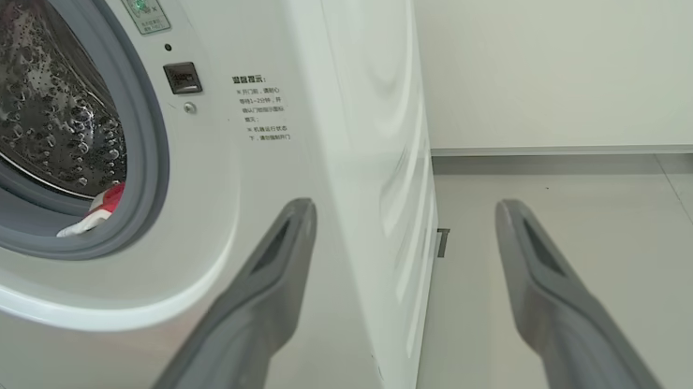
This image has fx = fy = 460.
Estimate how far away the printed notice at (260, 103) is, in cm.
28.4
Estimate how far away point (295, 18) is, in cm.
26.6
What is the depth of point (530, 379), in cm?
60.2
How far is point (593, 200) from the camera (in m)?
0.90
